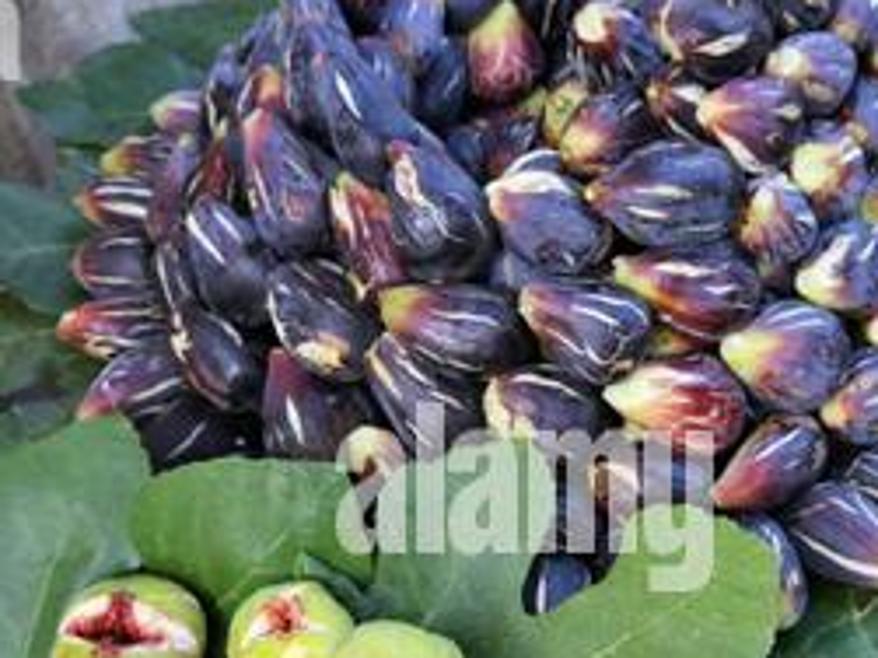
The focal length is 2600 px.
[INFO] measured depth of the large green leaf seen at x=592, y=628: 761 mm.
[INFO] lens-to-ridged fig skin seen at x=683, y=400 distance: 841 mm.
